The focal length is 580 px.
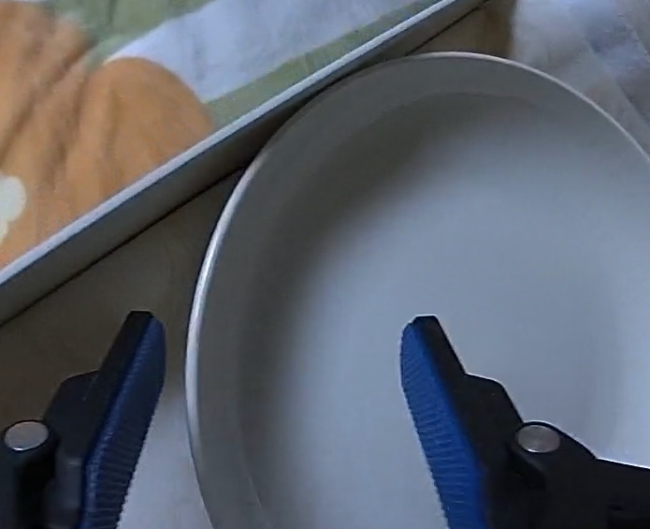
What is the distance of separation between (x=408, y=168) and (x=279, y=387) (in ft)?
0.235

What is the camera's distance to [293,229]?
0.476 ft

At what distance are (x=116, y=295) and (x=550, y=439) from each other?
10.0 centimetres

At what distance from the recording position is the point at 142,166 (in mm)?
329

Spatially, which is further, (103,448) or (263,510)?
(263,510)

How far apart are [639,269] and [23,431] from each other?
0.665 feet

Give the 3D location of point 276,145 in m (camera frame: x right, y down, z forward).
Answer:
(-0.011, -0.028, 0.133)

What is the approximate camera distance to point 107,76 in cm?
32.9

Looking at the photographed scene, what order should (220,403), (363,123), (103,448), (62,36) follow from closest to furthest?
(103,448), (220,403), (363,123), (62,36)

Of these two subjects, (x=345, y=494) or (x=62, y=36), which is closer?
(x=345, y=494)

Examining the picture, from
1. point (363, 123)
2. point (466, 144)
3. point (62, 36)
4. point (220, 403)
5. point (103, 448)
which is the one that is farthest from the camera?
point (62, 36)

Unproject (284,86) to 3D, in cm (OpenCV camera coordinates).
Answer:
(-2.6, -11.8, 36.9)

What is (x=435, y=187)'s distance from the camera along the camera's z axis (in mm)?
169

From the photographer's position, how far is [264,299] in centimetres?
14.2

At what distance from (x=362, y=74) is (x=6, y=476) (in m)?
0.123

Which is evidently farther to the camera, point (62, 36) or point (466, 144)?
point (62, 36)

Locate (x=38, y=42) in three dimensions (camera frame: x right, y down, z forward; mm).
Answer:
(-181, -137, 312)

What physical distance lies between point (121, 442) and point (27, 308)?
5.7 centimetres

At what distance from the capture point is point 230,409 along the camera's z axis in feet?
0.434

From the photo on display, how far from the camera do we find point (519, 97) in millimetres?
172

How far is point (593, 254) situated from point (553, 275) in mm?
22

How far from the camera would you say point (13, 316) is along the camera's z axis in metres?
0.121

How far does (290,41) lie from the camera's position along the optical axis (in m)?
0.375
